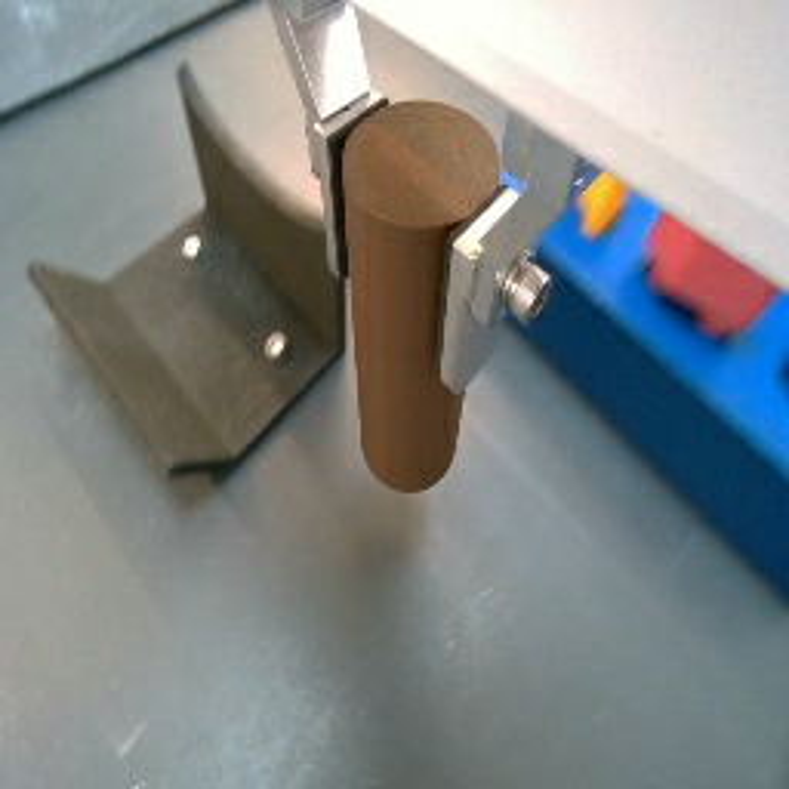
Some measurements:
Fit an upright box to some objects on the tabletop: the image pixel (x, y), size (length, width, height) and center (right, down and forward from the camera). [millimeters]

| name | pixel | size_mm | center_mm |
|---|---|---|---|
| black metal bracket | [208, 337] | [119, 104, 58] | [-102, -38, 242] |

